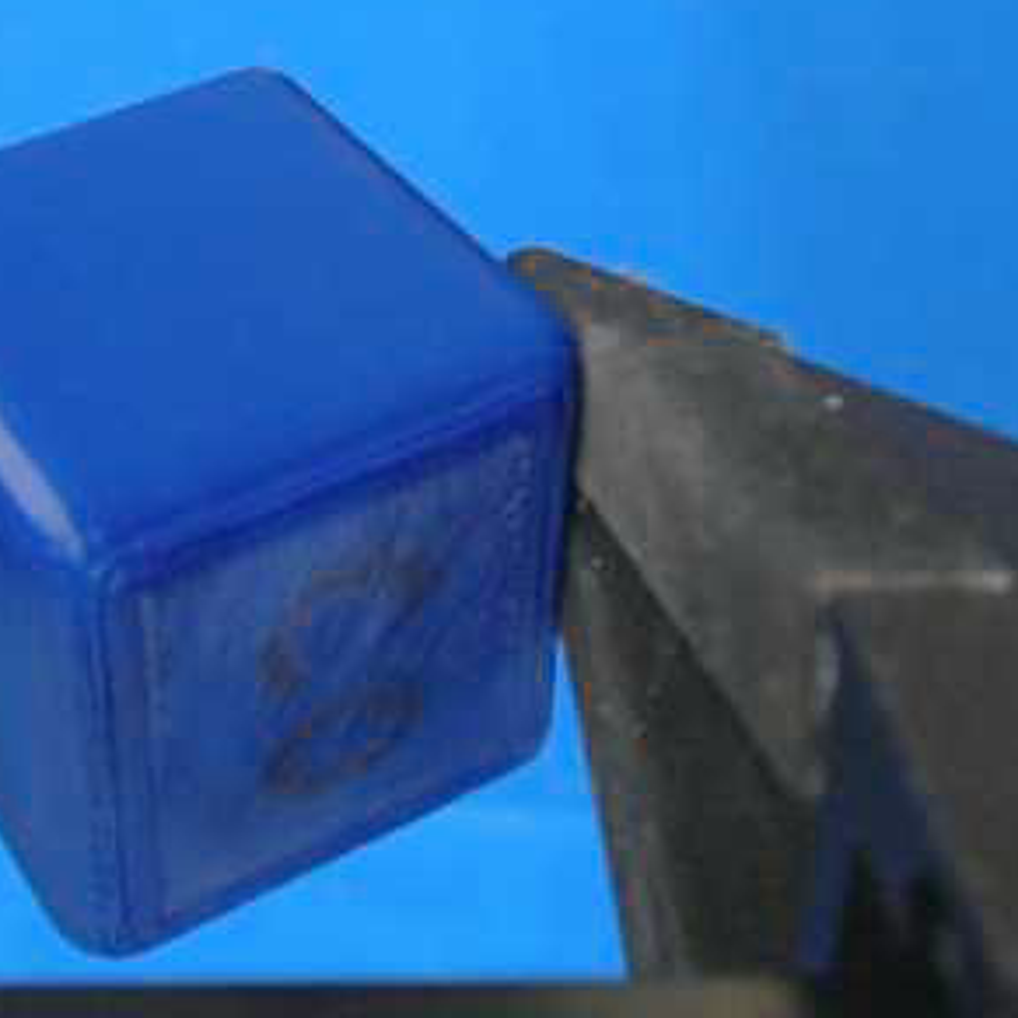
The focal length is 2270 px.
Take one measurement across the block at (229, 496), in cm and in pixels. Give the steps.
Physical size ~ 4.6 cm
Edge pixels: (49, 135), (395, 827)
Size in pixels = sqrt((395 - 49)**2 + (827 - 135)**2) = 774 px
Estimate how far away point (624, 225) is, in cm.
45.4
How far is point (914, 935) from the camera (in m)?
0.079
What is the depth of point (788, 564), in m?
0.093
